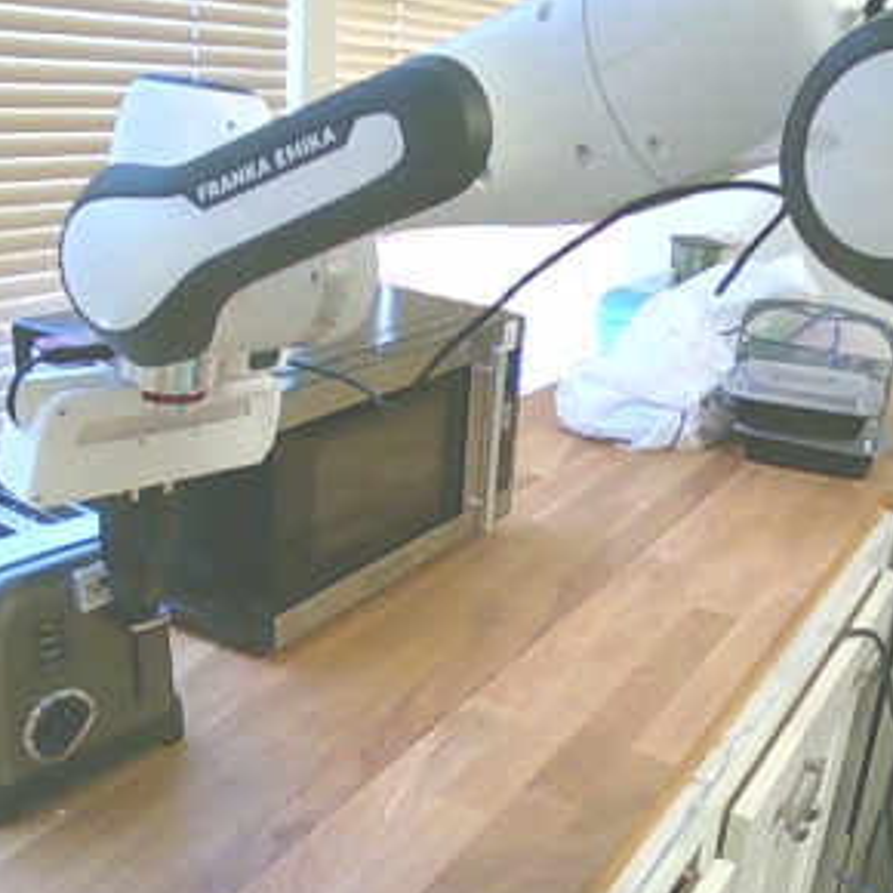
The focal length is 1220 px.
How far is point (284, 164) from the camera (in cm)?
55.5
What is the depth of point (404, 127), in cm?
52.9
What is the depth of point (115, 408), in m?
0.750
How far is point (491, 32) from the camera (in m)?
0.534
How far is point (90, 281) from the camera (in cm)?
60.5
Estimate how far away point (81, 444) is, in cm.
74.2
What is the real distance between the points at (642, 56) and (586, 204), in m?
0.074
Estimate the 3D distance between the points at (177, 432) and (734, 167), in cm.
42.9
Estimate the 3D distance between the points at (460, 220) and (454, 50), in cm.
7.1
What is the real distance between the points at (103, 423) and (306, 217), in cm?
26.5
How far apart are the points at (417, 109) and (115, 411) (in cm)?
32.5
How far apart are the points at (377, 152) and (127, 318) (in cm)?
16.2
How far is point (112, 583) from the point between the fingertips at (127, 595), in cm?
1.5
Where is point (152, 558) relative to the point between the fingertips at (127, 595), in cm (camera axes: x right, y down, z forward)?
2.2, -2.5, -1.4
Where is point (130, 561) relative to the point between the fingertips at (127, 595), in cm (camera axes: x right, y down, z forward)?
1.3, -2.3, -2.9
